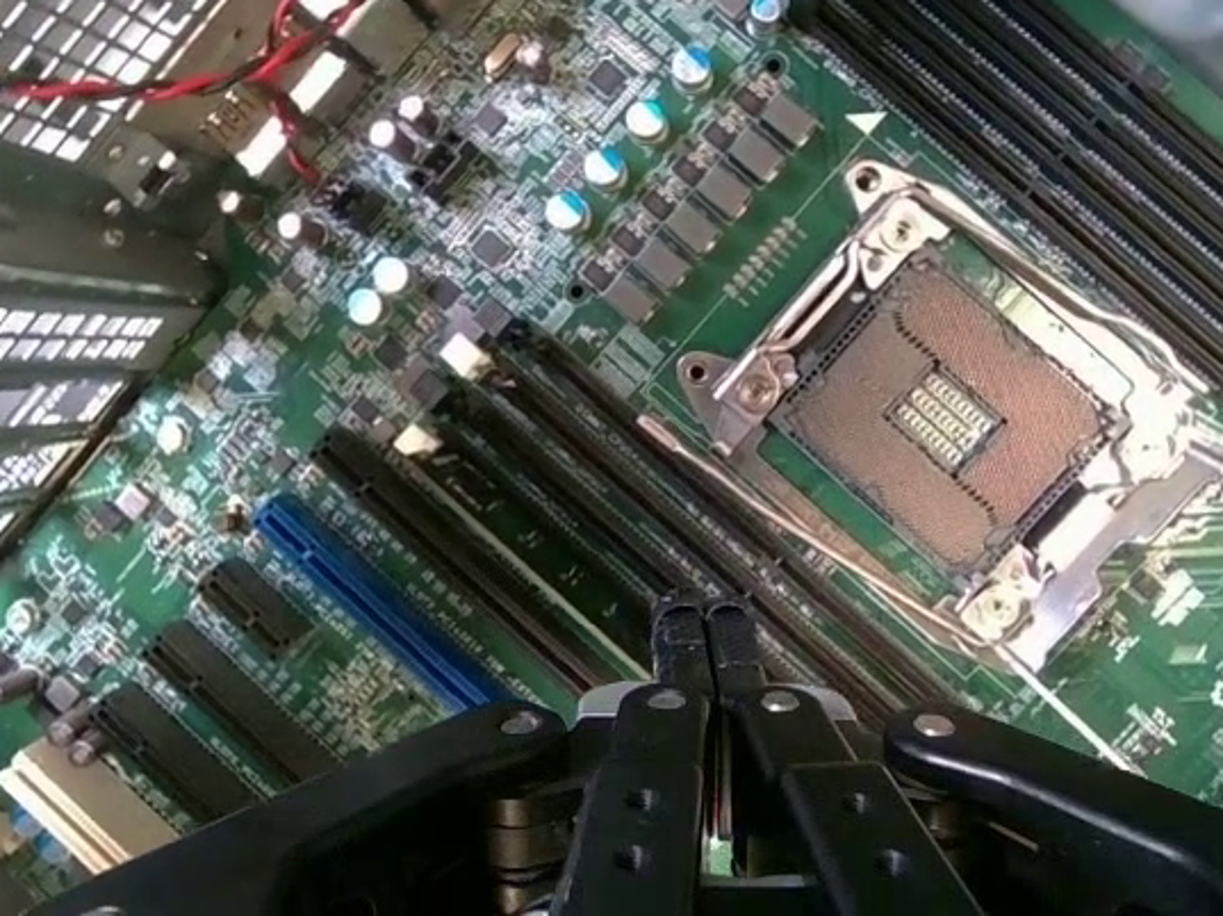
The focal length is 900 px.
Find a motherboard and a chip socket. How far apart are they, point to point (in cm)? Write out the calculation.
Motherboard: pixel (666, 283), depth: about 19.4 cm
Chip socket: pixel (934, 409), depth: about 19.5 cm
Gap in the image plane: about 6.5 cm
Depth gap = 19.5 - 19.4 = 0.1 cm
Total distance = sqrt(gap in the image plane^2 + depth gap^2) = sqrt(6.5^2 + 0.1^2) = 6.5 cm
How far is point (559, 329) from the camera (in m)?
0.202
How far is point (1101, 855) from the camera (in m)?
0.085
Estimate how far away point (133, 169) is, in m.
0.182
